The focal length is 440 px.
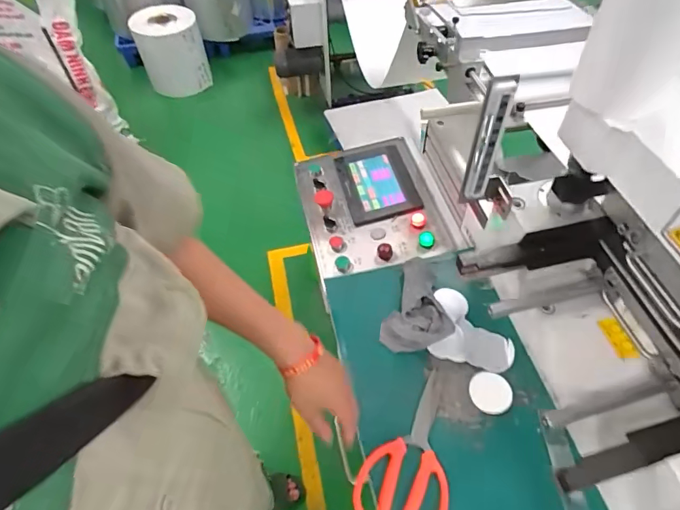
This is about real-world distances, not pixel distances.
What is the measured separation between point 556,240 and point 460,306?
183 mm

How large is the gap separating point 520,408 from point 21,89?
2.114ft

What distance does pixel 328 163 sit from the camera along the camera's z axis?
3.235 feet

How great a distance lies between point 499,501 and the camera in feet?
1.78

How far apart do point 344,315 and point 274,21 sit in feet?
7.50

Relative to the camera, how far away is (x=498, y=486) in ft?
1.81

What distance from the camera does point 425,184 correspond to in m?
0.93

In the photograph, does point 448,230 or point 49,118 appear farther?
point 448,230

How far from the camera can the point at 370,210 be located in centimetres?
89.4

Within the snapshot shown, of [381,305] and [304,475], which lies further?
[304,475]

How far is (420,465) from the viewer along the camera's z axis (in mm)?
572

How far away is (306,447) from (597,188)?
1.09 m

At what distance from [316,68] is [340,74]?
181mm

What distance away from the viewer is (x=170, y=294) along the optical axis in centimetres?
29.0

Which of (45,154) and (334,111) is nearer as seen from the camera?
(45,154)

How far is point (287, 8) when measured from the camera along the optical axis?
203.2cm

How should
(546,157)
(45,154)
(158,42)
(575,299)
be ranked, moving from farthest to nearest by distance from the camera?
1. (158,42)
2. (546,157)
3. (575,299)
4. (45,154)

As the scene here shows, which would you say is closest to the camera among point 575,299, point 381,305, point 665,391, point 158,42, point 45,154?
point 45,154

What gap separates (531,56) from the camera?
81.3 centimetres

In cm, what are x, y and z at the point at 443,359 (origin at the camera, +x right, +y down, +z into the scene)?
(16.1, 16.1, 67.3)

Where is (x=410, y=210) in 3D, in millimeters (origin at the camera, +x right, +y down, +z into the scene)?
(140, -88, 865)

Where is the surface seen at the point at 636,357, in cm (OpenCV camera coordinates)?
(39.6, 13.7, 56.1)

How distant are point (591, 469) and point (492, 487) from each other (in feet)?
0.49
